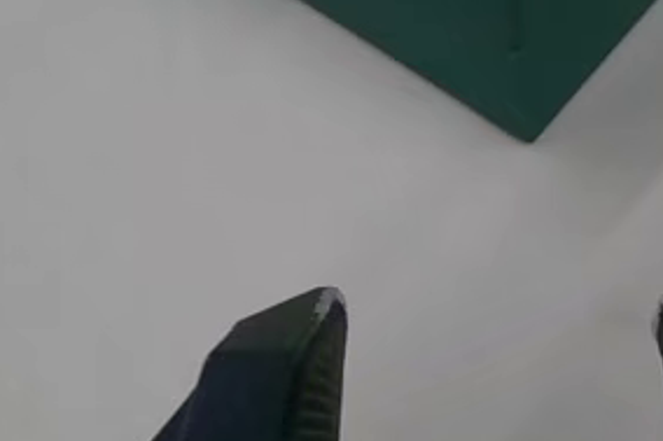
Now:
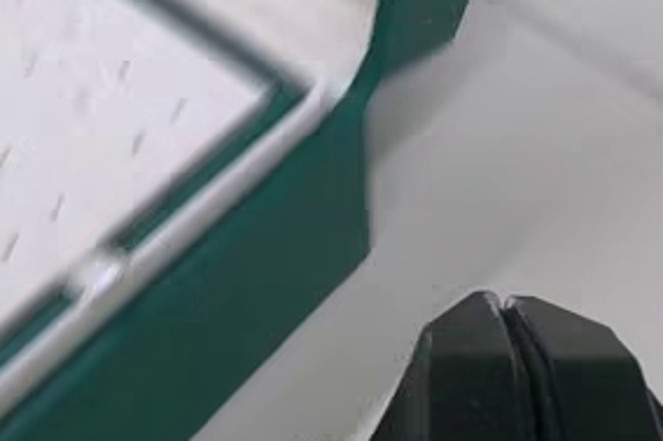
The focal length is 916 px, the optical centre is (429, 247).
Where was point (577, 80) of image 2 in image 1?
out of view
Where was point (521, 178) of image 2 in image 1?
out of view
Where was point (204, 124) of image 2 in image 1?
out of view
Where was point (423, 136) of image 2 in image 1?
out of view
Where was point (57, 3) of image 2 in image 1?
out of view
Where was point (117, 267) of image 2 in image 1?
out of view
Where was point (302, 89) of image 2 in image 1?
out of view
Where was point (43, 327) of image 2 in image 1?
out of view
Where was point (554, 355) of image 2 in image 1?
on the gripper
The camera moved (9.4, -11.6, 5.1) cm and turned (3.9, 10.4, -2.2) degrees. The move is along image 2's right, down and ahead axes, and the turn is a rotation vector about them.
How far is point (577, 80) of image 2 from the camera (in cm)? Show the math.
Same point in image 1: out of view, so can't triangulate
Depth ≈ 23.3 cm
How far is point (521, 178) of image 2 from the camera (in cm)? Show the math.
Same point in image 1: out of view, so can't triangulate
Depth ≈ 21.9 cm
